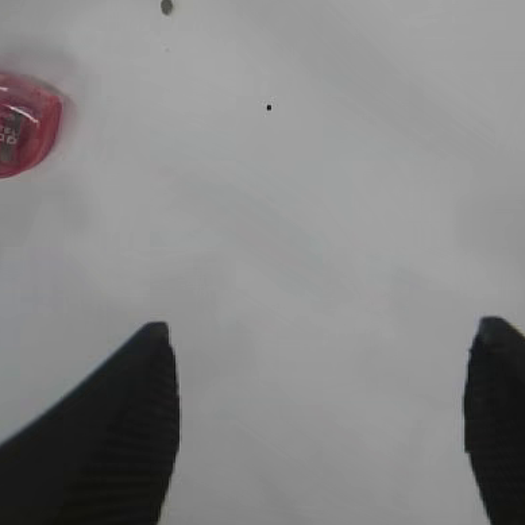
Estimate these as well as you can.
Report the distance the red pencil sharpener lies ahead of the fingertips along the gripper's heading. 0.157 m forward.
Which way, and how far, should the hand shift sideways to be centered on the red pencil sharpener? 0.121 m to the left, approximately.
